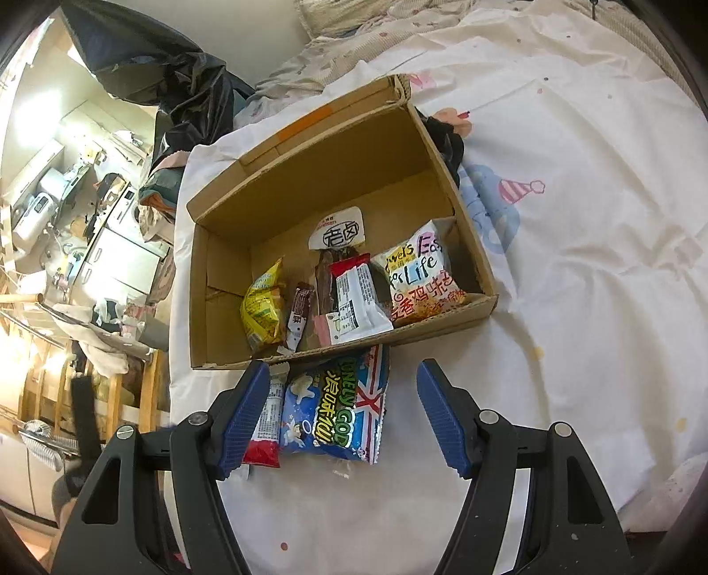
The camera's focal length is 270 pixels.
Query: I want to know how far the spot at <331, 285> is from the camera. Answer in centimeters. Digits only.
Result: 28.7
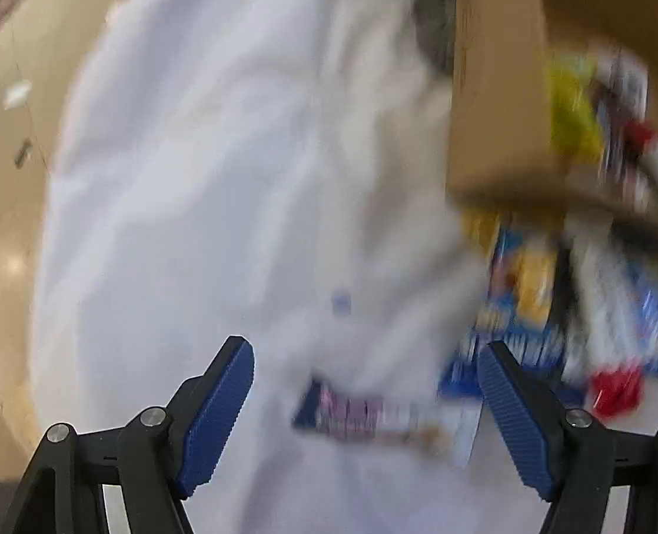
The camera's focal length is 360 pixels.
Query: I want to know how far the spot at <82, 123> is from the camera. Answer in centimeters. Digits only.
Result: 18.9
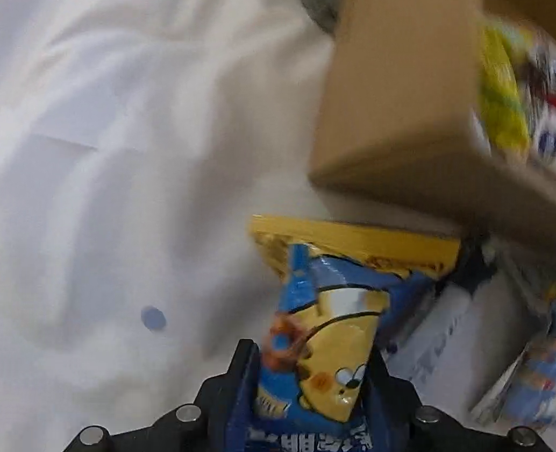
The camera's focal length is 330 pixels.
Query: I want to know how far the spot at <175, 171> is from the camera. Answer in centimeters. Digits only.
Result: 11.8
